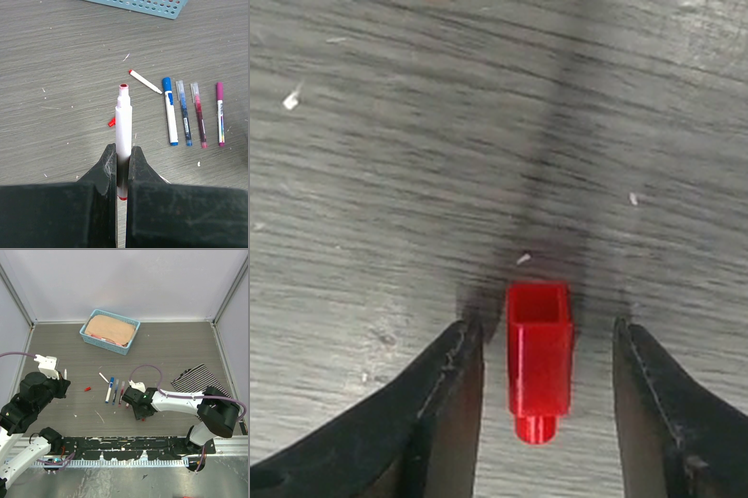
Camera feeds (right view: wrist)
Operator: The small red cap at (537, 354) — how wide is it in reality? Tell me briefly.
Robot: I'd put it at 0.5 inches.
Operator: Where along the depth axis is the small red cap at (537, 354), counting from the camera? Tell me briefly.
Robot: 5.5 inches from the camera.
